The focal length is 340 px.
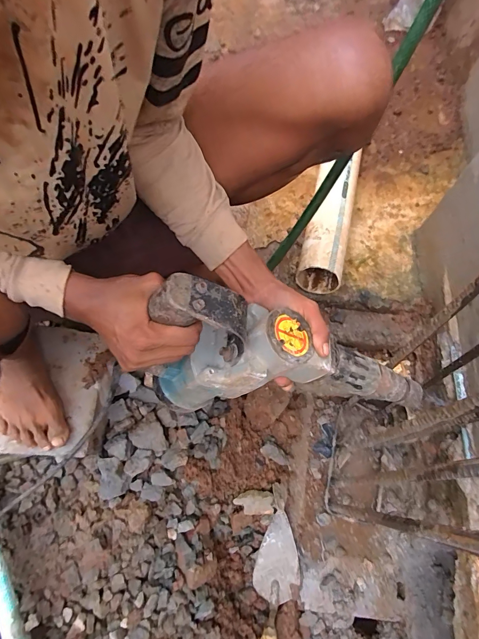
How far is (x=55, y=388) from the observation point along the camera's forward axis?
0.552 metres

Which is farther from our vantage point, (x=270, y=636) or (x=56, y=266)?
(x=270, y=636)

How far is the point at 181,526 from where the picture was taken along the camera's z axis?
1.921 ft

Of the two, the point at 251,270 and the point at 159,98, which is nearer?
the point at 159,98

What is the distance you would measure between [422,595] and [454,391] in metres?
0.410

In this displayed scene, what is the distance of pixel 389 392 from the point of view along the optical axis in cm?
45.4

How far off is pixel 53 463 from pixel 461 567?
2.283ft

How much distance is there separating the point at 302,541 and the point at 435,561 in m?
0.262

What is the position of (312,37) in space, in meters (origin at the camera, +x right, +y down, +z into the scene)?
(0.072, -0.265, 0.347)

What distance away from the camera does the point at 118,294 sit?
0.346 m

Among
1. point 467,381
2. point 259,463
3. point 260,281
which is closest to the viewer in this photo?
point 260,281

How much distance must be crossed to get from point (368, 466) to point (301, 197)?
0.638 metres

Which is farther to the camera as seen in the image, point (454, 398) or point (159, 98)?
point (454, 398)

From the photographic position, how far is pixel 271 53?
360 mm

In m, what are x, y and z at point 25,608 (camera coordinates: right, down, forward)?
(-0.335, 0.459, 0.524)

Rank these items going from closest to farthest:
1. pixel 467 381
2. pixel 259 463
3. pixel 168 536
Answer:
pixel 467 381 → pixel 168 536 → pixel 259 463

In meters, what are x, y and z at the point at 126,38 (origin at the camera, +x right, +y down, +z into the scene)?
(-0.074, -0.186, 0.255)

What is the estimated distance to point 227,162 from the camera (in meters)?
0.417

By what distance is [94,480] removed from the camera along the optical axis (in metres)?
0.633

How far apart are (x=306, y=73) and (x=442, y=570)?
84.1 cm

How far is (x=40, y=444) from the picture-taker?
52.3 cm

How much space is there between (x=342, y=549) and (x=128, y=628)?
410 mm

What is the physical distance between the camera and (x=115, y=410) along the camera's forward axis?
24.02 inches
